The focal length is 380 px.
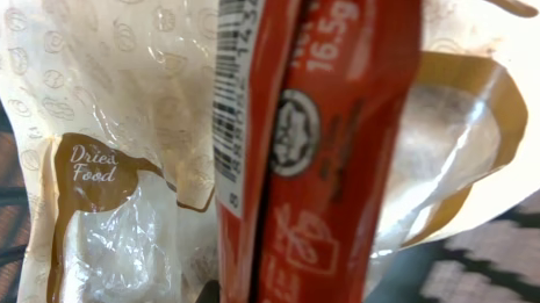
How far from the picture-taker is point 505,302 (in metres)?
0.19

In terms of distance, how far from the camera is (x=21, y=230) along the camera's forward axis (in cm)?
20.4

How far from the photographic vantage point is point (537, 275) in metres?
0.18

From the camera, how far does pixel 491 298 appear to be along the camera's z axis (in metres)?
0.20

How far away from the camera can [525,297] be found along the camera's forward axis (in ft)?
0.60

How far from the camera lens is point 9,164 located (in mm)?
173
